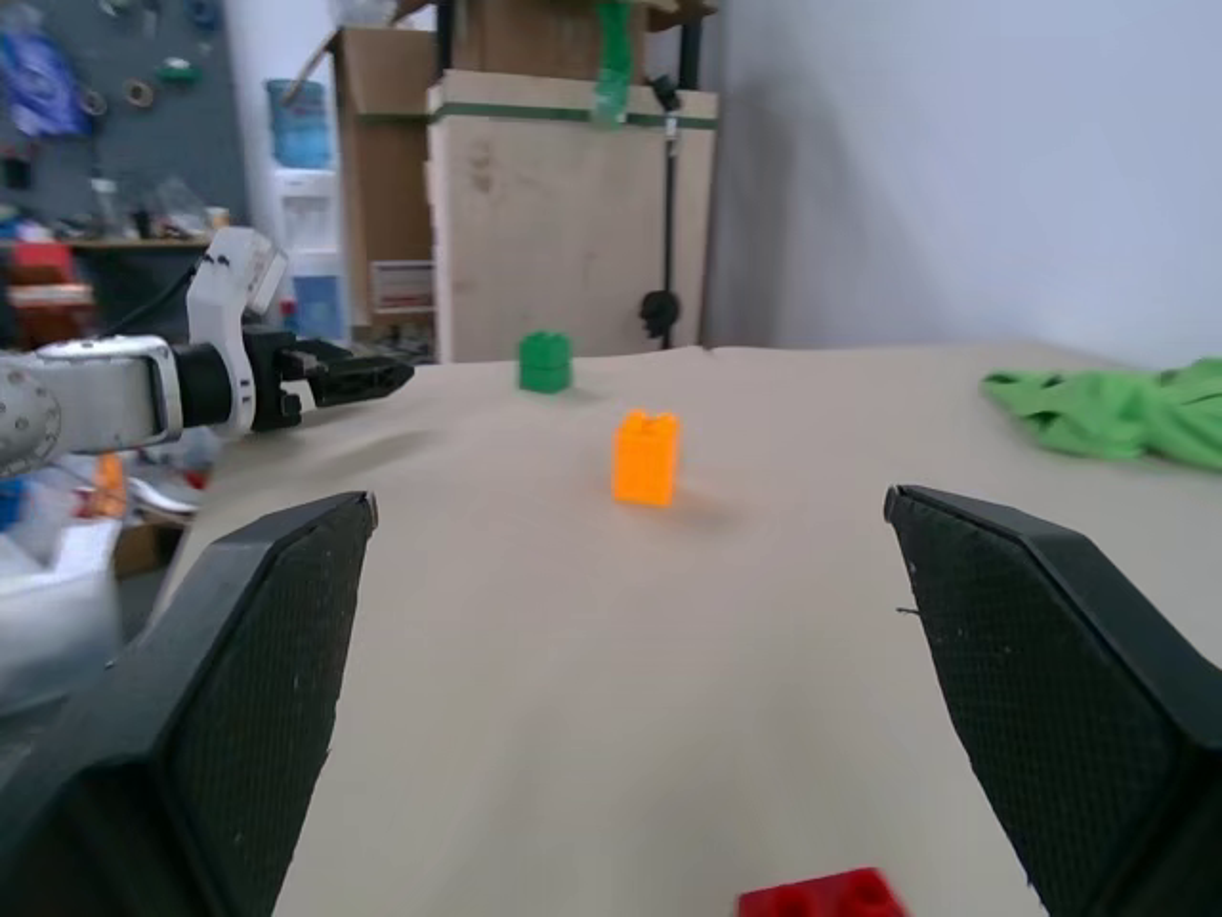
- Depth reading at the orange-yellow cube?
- 39.6 centimetres
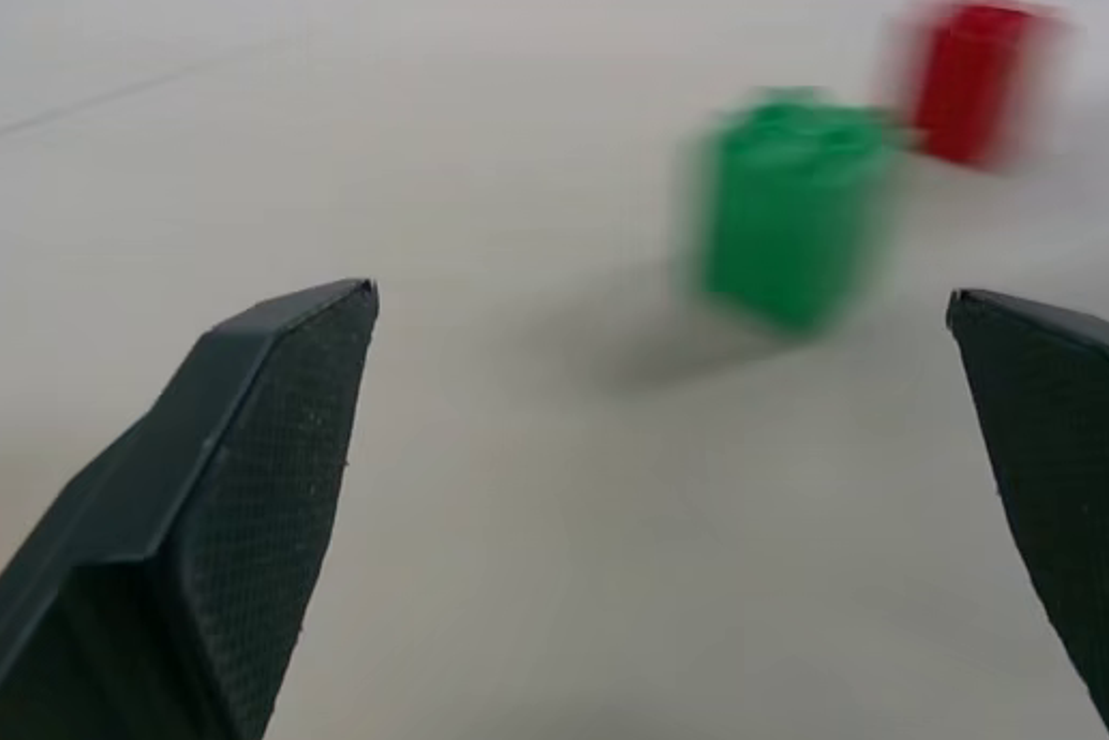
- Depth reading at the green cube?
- 17.4 centimetres
